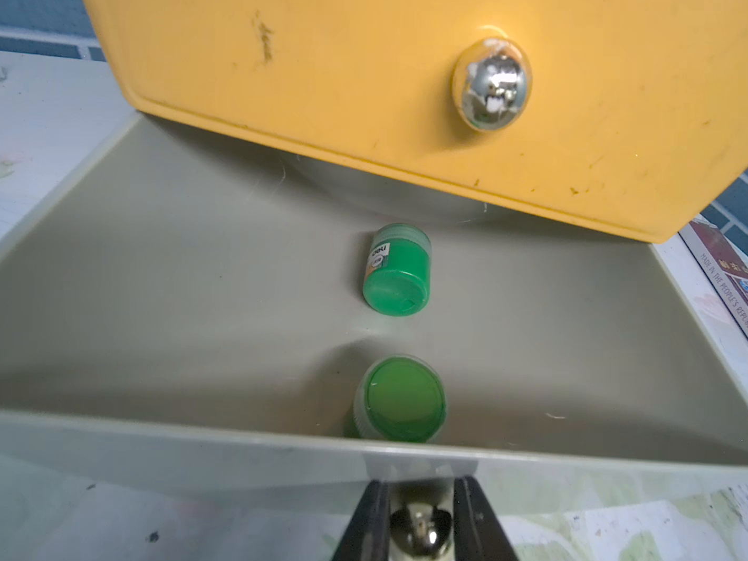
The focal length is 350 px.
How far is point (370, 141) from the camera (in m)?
0.114
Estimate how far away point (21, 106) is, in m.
0.232
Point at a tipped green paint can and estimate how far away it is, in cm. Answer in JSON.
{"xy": [398, 272], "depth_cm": 15.6}
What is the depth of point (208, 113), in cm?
10.9
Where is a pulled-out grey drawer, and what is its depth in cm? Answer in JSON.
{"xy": [147, 283], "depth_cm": 11.8}
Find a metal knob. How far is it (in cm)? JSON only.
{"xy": [421, 539], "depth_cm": 8.6}
